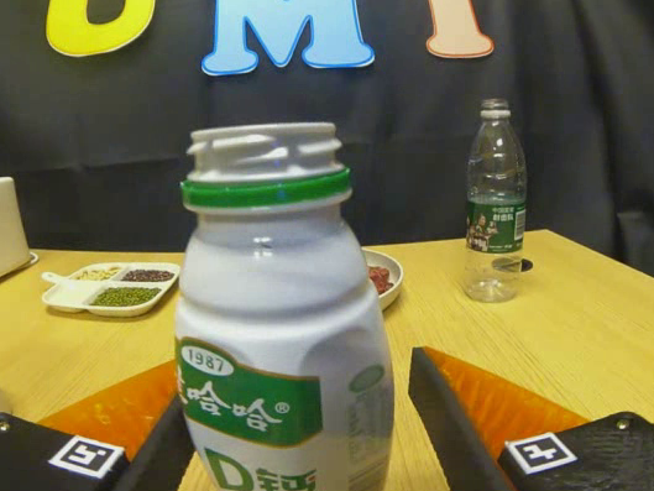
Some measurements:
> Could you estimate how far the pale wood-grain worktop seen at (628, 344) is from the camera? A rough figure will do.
26 centimetres
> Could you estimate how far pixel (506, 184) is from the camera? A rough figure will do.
36 centimetres
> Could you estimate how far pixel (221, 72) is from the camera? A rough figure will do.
71 centimetres
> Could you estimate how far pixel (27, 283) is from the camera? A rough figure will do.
47 centimetres
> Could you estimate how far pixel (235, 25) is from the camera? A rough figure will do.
68 centimetres
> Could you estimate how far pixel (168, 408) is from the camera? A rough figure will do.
10 centimetres
